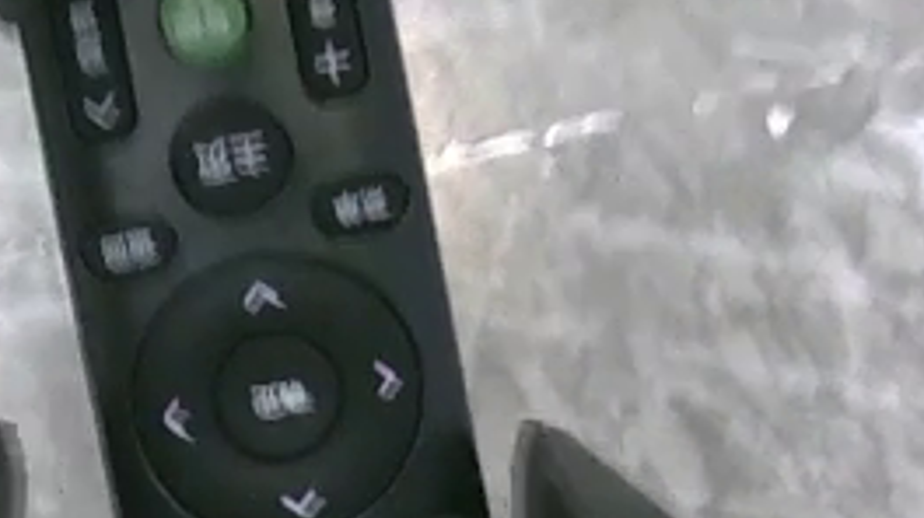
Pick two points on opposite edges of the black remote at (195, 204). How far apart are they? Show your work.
Real size ≈ 3.8 cm
Opposite edges: (63, 230), (417, 162)
Size in the image = √((417 − 63)² + (230 − 162)²) = 360 px
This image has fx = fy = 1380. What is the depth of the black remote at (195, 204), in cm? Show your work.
Depth = focal length × real size / size in the image = 1380 × 3.8 / 360 = 14.6 cm
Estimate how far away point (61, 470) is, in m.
0.337
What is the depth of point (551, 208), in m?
0.349
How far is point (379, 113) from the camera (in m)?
0.144
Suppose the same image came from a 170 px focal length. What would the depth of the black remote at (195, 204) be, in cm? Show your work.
Depth = focal length × real size / size in the image = 170 × 3.8 / 360 = 1.8 cm
